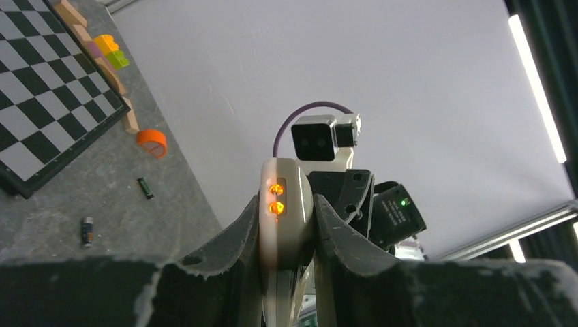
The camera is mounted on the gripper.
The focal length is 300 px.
Q1. What depth would a depth sensor at the camera report for point x=394, y=276? Tell me briefly.
A1. Roughly 3.8 cm.

Q2. In this image, is point x=403, y=201 over 76 cm away from the camera? True or false?
A2. false

Q3. Depth order question: does point x=473, y=200 come after point x=45, y=99 going away from the camera? True or false?
A3. true

Q4. Guess how far point x=189, y=13 is from the lens. Answer in a sentence.
A4. That's 76.9 cm.

